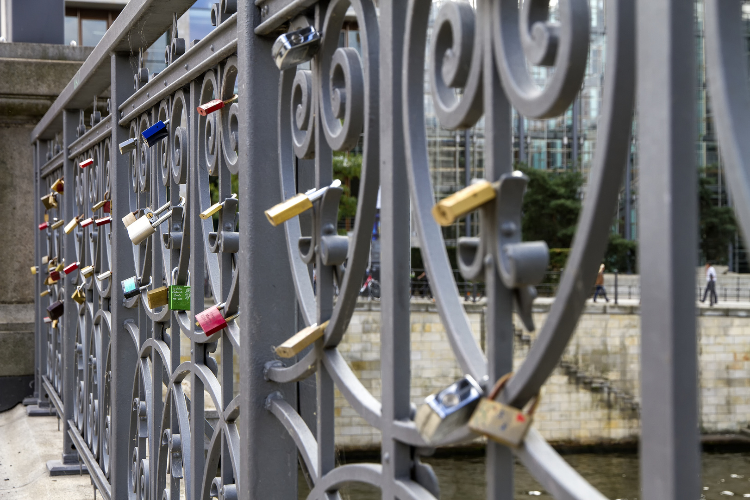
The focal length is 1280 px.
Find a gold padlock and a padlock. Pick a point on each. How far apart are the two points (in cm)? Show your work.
Gold padlock: at (502, 417), depth ~ 80.5 cm
Padlock: at (296, 204), depth ~ 108.9 cm
Offset across the image ~ 20.6 cm
Depth offset = 108.9 - 80.5 = 28.4 cm
Straight-line distance = sqrt(offset across the image**2 + depth offset**2) = sqrt(20.6**2 + 28.4**2) = 35.1 cm
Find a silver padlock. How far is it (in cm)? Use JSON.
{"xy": [447, 409], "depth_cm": 83.5}
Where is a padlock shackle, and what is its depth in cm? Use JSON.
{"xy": [503, 384], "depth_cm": 82.1}
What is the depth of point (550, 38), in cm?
76.0
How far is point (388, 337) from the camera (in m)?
0.971
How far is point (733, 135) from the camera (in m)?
0.657
